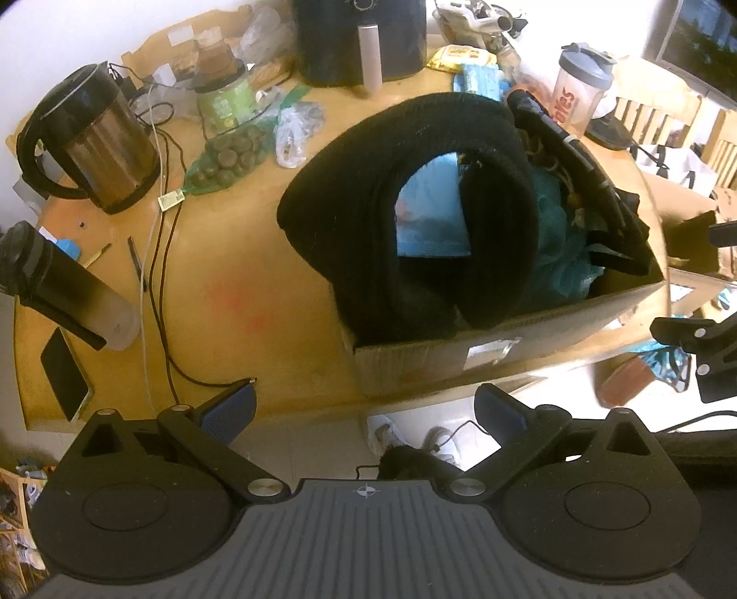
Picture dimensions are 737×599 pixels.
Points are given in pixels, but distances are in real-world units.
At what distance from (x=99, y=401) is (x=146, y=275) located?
186mm

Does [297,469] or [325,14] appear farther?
[297,469]

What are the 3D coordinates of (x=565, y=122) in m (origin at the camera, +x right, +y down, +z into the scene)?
(0.313, -0.287, 0.415)

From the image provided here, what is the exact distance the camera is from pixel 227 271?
0.40m

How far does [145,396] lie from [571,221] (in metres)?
0.45

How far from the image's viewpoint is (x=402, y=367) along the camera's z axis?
230 millimetres

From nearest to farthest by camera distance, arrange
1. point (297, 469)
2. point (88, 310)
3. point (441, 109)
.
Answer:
point (441, 109) → point (88, 310) → point (297, 469)

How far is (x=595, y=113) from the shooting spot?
1.366 ft

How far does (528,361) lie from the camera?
310mm

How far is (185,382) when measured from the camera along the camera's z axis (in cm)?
34.5

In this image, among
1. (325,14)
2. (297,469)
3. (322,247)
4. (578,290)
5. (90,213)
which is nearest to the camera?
(322,247)

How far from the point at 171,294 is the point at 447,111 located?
1.326ft

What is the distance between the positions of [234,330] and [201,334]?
0.04 meters

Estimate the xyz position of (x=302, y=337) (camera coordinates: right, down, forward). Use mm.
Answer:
(-67, 35, 360)

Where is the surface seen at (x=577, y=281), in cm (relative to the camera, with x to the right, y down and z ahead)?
(13.6, -1.5, 18.9)

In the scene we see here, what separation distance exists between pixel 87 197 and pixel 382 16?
0.56 metres

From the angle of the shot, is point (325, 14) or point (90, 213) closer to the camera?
point (325, 14)

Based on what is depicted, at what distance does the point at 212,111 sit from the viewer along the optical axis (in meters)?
0.46

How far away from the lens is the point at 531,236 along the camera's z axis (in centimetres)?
13.0

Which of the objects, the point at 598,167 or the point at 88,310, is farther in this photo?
the point at 88,310

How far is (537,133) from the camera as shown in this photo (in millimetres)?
171

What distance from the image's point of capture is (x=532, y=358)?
0.998ft

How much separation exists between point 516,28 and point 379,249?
0.69 meters
